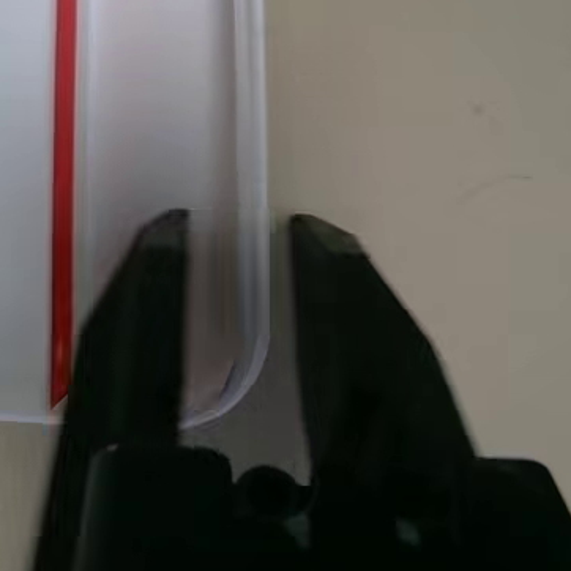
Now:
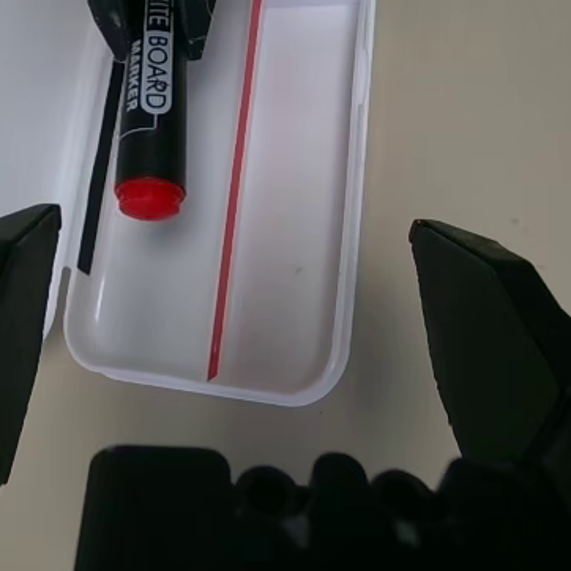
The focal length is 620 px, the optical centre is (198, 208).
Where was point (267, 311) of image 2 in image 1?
hidden
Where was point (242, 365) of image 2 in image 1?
hidden
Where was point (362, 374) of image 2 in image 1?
[288, 358]
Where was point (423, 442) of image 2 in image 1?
hidden
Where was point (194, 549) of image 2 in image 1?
on the gripper
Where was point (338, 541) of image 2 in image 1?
on the gripper
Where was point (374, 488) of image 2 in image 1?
on the gripper
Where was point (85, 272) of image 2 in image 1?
out of view
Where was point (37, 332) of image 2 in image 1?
on the gripper
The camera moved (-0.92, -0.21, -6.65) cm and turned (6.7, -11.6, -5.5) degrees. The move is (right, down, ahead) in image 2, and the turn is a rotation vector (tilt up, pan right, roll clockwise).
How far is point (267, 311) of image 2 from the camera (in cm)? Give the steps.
In image 1: hidden, so can't triangulate
Estimated depth ≈ 18.9 cm
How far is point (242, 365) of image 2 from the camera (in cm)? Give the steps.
In image 1: hidden, so can't triangulate
Estimated depth ≈ 18.7 cm
